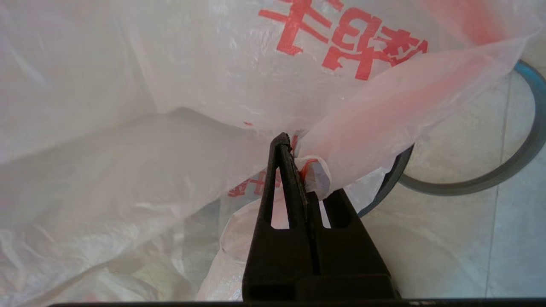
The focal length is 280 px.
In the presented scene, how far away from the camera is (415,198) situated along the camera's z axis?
1.689ft

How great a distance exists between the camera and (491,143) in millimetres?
455

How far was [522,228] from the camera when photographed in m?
0.494

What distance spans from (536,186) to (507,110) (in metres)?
0.150

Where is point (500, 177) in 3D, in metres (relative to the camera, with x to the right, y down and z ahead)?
(0.394, 0.041, 0.463)

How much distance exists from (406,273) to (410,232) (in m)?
0.117

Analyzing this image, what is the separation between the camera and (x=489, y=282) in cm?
55.8

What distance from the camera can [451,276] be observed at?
0.573 meters

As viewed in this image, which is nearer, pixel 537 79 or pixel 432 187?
pixel 537 79

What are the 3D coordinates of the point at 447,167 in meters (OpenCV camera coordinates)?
(0.318, 0.025, 0.491)

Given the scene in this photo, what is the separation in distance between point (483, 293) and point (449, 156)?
334 millimetres

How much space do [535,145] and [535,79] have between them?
0.109m

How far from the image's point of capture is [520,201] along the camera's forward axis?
47.4 centimetres

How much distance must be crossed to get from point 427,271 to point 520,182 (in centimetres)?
25.7

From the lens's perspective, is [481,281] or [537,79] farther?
[481,281]

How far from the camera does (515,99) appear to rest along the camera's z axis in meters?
0.418

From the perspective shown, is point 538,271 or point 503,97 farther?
point 538,271

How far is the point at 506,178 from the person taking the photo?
45.8 centimetres

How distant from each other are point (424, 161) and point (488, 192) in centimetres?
12.6

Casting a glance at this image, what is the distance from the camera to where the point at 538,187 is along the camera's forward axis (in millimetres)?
456

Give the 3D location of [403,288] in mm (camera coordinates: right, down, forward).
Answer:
(300, 311, 618)
